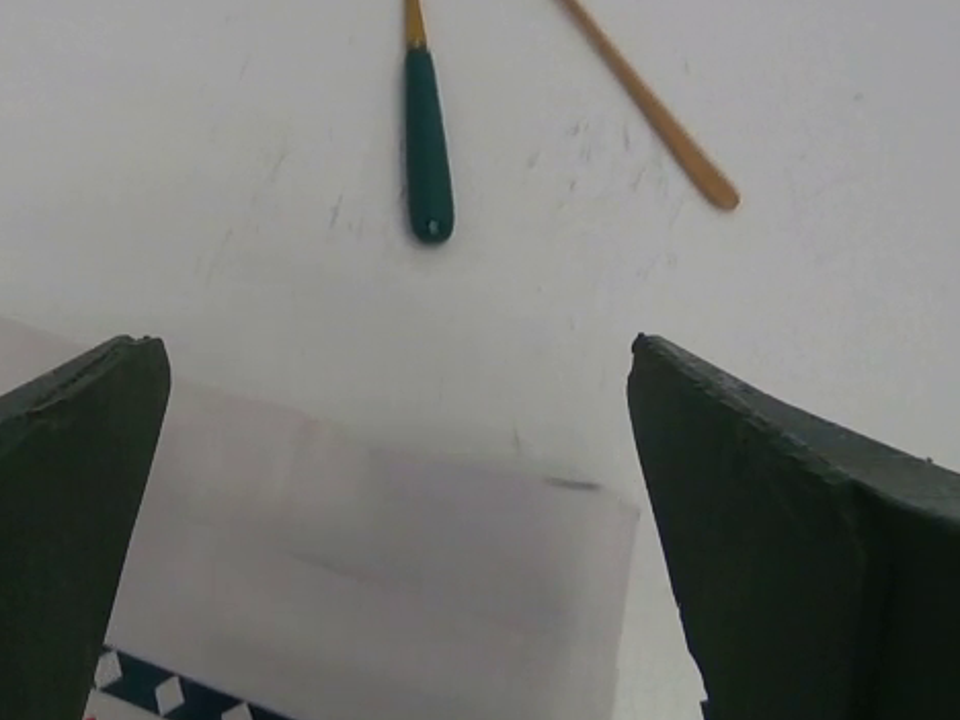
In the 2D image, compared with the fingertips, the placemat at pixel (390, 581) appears lower.
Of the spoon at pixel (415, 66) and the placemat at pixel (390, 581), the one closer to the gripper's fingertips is the placemat.
